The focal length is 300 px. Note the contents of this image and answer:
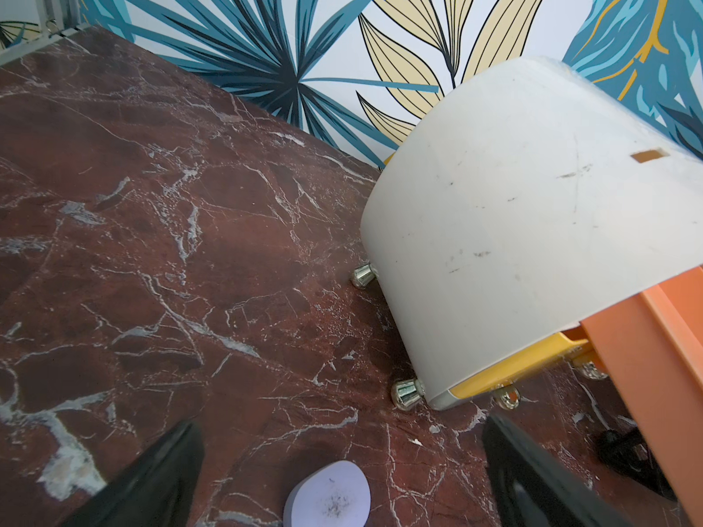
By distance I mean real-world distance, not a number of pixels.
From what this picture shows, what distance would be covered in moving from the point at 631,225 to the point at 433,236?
0.325ft

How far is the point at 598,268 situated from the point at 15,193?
15.57 inches

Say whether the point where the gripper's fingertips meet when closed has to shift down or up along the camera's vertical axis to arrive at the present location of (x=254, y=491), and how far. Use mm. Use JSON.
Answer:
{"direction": "down", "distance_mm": 93}

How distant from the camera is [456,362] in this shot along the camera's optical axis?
7.55 inches

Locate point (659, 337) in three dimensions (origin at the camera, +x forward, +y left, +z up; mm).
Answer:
(134, -135, -30)

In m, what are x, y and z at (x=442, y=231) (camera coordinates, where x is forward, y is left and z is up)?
(0.203, -0.061, 0.020)

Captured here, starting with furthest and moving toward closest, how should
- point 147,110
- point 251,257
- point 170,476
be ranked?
point 147,110 → point 251,257 → point 170,476

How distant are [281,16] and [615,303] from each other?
0.485 m

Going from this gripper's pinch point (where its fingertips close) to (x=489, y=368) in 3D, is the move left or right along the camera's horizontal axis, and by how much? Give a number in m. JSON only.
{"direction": "right", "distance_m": 0.082}

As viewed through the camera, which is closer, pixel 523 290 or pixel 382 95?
pixel 523 290

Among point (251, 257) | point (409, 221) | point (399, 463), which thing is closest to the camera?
point (409, 221)

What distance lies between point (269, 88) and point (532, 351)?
492mm

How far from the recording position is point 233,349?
241mm

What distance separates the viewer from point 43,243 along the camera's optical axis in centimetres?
21.6

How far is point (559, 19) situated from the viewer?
1.377 ft

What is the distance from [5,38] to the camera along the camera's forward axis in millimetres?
347

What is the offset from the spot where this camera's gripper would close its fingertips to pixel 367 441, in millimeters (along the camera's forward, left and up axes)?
(158, -17, -93)

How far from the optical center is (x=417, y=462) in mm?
265

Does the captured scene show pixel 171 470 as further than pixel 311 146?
No

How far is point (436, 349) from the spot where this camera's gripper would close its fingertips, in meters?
0.129

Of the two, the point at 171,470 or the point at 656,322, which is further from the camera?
the point at 656,322

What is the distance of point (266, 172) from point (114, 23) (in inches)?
12.12

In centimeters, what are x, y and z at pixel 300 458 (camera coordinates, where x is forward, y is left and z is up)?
(22.1, 3.9, -13.7)

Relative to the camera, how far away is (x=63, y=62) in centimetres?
32.2

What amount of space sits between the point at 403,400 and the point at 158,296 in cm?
22.7

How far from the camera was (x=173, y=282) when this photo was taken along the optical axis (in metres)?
0.247

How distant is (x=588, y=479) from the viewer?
14.04 inches
